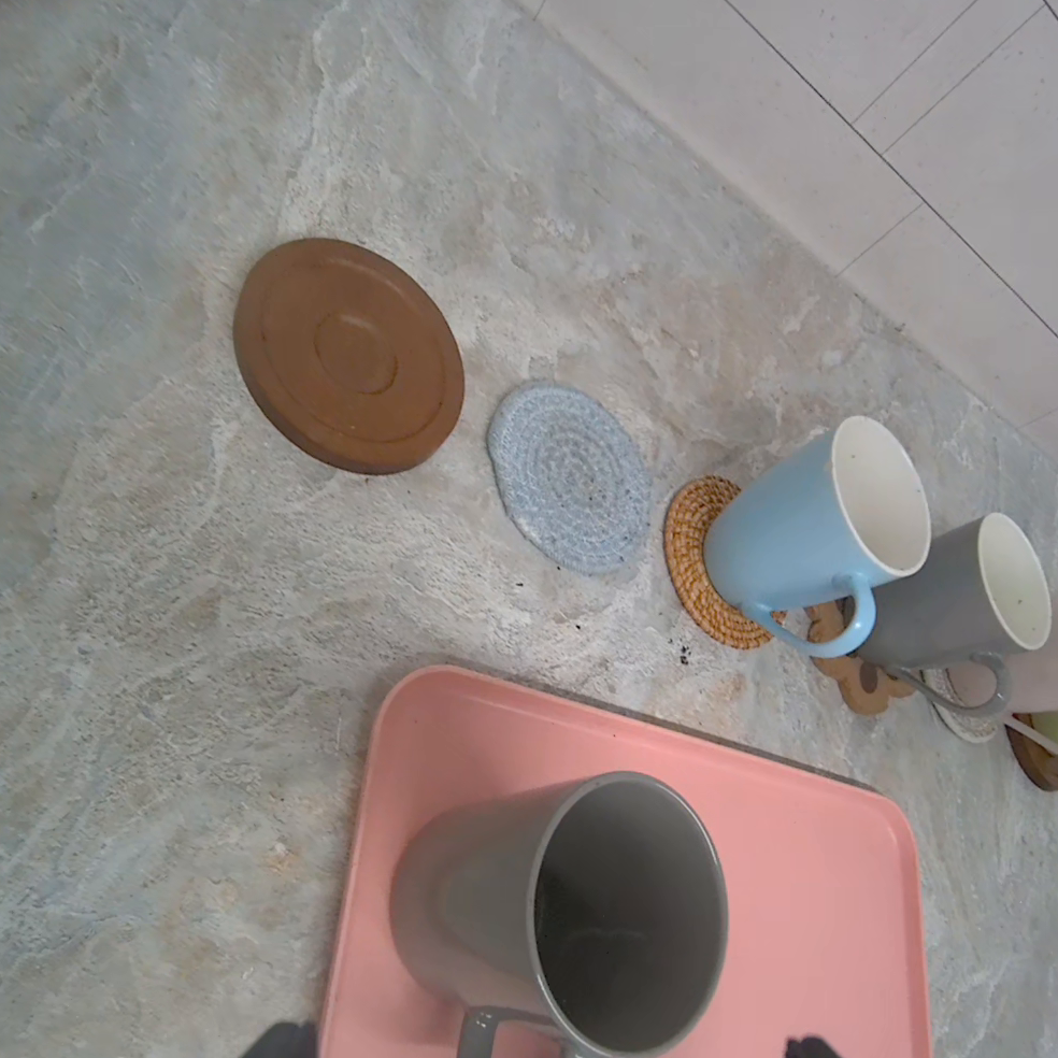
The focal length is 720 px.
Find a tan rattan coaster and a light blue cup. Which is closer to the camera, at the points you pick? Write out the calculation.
Tan rattan coaster: at (695, 506), depth ≈ 45.1 cm
Light blue cup: at (824, 529), depth ≈ 36.3 cm
Compare the depths: 36.3 < 45.1
Closer to the camera: light blue cup
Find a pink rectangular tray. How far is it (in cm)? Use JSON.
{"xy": [824, 972], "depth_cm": 41.3}
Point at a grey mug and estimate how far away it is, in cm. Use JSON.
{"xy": [967, 610], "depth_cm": 43.2}
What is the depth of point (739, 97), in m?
0.551
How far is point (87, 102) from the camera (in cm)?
30.6
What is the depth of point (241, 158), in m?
0.339
